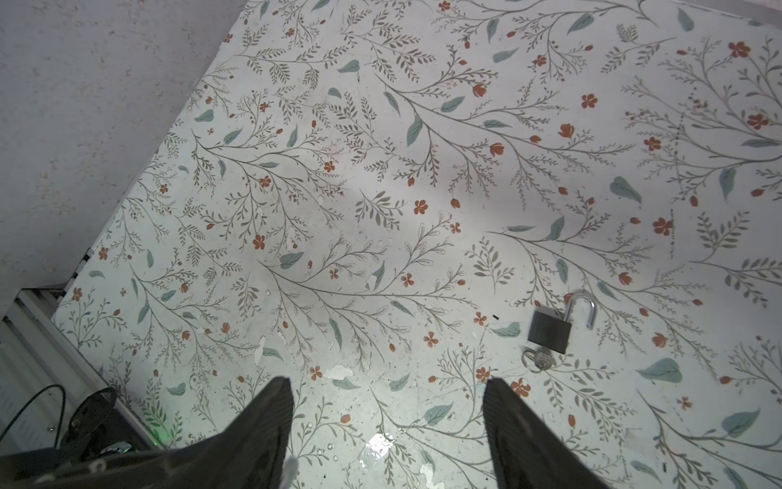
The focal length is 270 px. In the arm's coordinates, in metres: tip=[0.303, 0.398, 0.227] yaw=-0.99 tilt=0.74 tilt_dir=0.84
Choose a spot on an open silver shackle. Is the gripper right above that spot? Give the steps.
Open silver shackle: at (585, 307)
Going straight down, the gripper lands at: (430, 338)
Offset right in the image ≈ 0.150 m
Offset up in the image ≈ 0.028 m
Image right, in the arm's axes = (cos(yaw), sin(yaw)) = (cos(-0.99), sin(-0.99)) = (0.549, -0.836)
Image up, in the arm's axes = (-sin(yaw), cos(yaw)) = (0.836, 0.549)
Move = offset right × image right + offset up × image up = 0.150 × (0.549, -0.836) + 0.028 × (0.836, 0.549) = (0.106, -0.110) m
Target = tip + move = (0.303, 0.398) + (0.106, -0.110) = (0.409, 0.288) m
Distance to move = √(0.106² + (-0.110)²) = 0.153 m
Lined up (within 0.02 m)? 0.153 ≥ 0.02, so no
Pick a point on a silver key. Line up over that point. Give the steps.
Silver key: at (542, 361)
Going straight down, the gripper lands at: (430, 338)
Offset right in the image ≈ 0.104 m
Offset up in the image ≈ -0.018 m
Image right, in the arm's axes = (cos(yaw), sin(yaw)) = (cos(-0.99), sin(-0.99)) = (0.549, -0.836)
Image up, in the arm's axes = (-sin(yaw), cos(yaw)) = (0.836, 0.549)
Move = offset right × image right + offset up × image up = 0.104 × (0.549, -0.836) + (-0.018) × (0.836, 0.549) = (0.042, -0.097) m
Target = tip + move = (0.303, 0.398) + (0.042, -0.097) = (0.345, 0.301) m
Distance to move = √(0.042² + (-0.097)²) = 0.106 m
Already lined up (within 0.02 m)? 0.106 ≥ 0.02, so no
